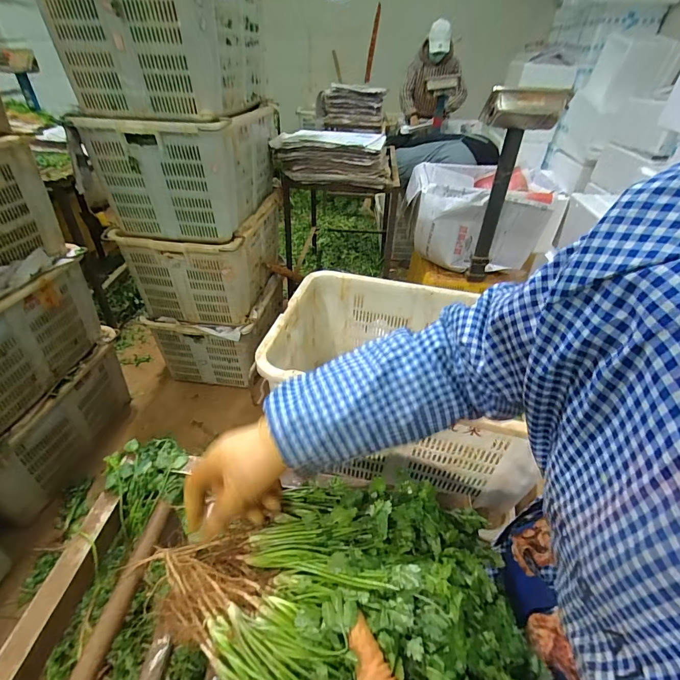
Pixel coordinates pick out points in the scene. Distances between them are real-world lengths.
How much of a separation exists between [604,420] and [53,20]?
138.0 centimetres

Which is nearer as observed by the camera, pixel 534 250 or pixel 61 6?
pixel 61 6

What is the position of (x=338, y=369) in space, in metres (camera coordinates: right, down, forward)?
(-0.001, 0.031, 0.383)

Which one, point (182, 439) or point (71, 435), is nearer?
point (71, 435)

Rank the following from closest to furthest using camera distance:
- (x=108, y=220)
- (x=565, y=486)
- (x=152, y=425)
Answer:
1. (x=565, y=486)
2. (x=152, y=425)
3. (x=108, y=220)

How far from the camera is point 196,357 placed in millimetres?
1575

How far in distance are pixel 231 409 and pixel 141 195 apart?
0.90 metres

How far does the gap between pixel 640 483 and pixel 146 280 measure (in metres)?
1.50

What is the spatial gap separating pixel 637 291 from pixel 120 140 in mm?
1284

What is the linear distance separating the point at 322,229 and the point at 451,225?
1233mm

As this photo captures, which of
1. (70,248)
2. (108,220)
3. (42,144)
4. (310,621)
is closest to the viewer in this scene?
(310,621)

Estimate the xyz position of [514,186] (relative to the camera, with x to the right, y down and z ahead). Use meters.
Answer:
(0.888, -0.779, 1.857)

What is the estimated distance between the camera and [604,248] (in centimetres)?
20.9

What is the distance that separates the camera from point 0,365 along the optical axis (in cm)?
99.8

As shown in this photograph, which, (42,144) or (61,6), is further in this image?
(42,144)

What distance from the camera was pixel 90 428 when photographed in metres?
1.34

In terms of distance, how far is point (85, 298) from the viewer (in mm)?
1295

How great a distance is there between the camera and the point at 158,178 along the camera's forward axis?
1.11 m

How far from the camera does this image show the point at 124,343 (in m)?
1.90

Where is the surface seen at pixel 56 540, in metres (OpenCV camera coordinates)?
(-0.886, 0.627, 1.141)

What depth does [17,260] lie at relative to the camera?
100.8 cm

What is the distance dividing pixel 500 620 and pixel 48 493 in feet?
4.80

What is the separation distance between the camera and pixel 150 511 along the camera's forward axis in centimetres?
44.7
